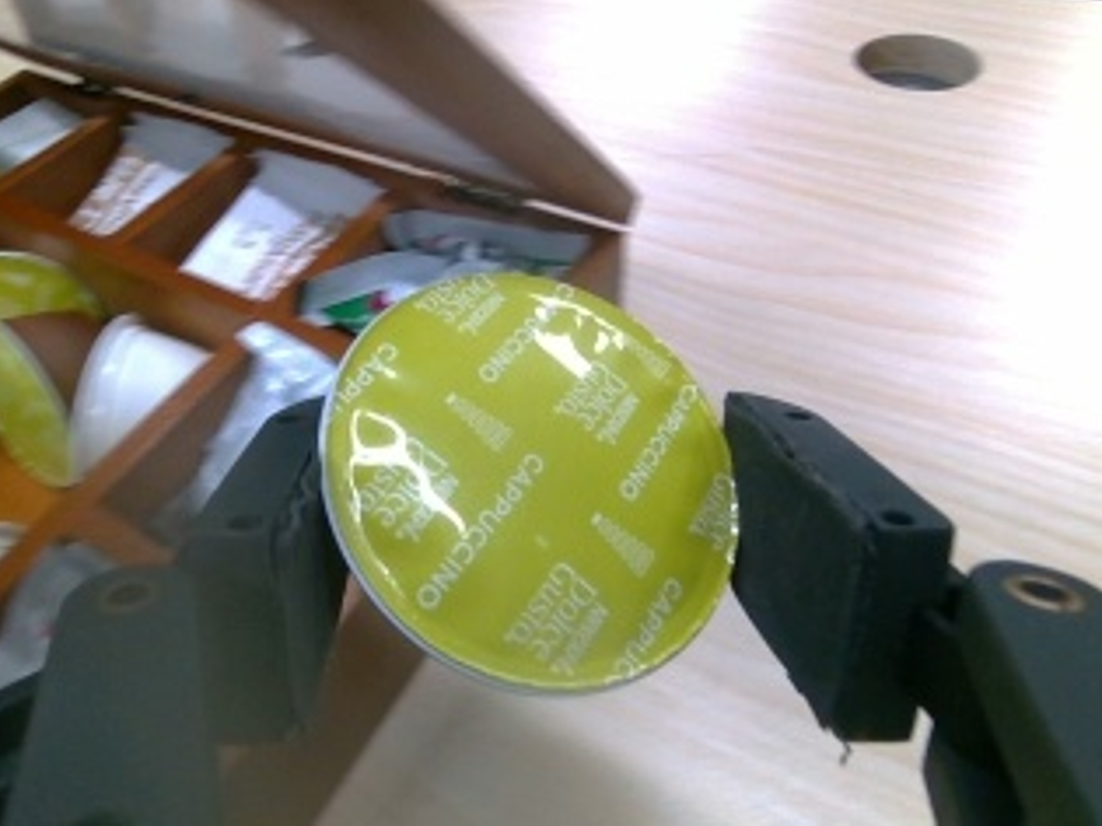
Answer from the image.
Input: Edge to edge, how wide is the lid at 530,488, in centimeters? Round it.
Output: About 5 cm across.
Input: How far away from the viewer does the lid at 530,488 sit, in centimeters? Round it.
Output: Around 8 cm.
